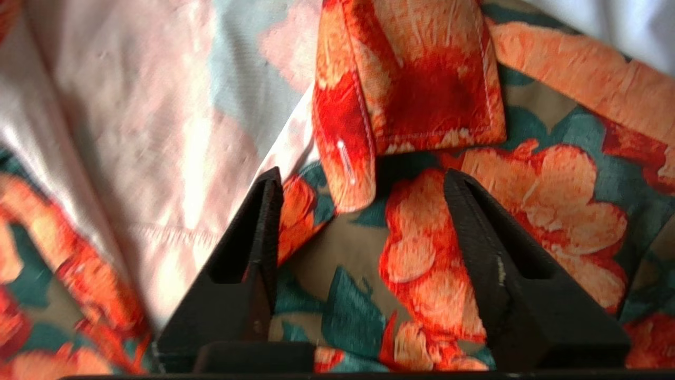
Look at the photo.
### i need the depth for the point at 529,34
0.130 m

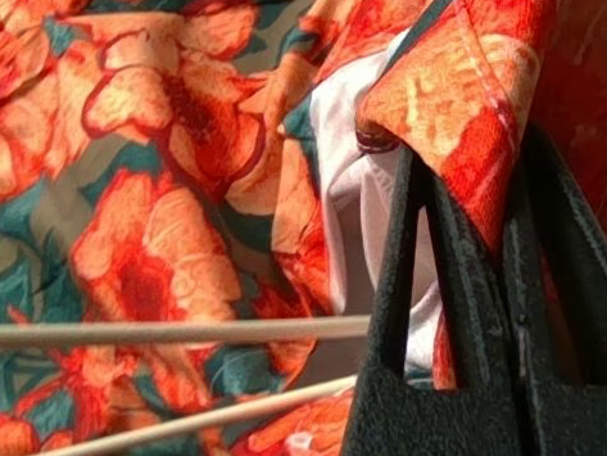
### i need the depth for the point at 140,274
0.369 m

